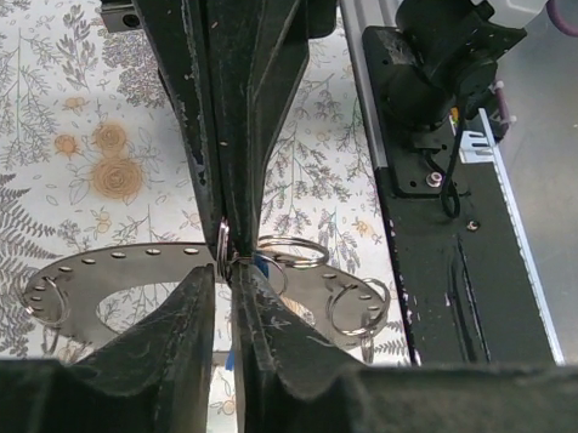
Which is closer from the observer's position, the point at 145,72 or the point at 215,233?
the point at 215,233

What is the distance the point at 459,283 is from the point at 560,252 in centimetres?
11.0

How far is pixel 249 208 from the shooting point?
13.6 centimetres

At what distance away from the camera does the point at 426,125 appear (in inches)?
20.26

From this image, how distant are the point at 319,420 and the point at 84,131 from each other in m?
0.458

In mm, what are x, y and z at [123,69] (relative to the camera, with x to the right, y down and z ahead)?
(-160, -142, 486)

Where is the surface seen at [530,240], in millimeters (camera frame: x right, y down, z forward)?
(217, 22, 504)

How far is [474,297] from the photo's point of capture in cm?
46.5

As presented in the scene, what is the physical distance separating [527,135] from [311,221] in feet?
0.840

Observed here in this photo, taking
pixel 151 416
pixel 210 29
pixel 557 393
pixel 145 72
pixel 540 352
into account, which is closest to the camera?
pixel 557 393

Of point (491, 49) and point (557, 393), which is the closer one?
point (557, 393)

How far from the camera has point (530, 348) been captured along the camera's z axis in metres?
0.457

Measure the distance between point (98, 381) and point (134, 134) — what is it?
42.2cm

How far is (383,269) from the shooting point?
0.461 m

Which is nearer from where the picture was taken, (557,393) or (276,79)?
(557,393)

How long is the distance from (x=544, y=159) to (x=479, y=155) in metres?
0.071

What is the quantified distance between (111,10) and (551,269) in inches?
17.87

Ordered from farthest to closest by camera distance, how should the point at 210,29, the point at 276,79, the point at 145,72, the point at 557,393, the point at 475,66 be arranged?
the point at 145,72 → the point at 475,66 → the point at 276,79 → the point at 210,29 → the point at 557,393

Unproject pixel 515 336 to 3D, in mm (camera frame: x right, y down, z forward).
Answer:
(186, 100, 459)

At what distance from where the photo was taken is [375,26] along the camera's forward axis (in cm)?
55.9

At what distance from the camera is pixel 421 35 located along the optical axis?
42.7 cm

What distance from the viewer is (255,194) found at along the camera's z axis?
143mm

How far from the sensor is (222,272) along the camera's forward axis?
141mm
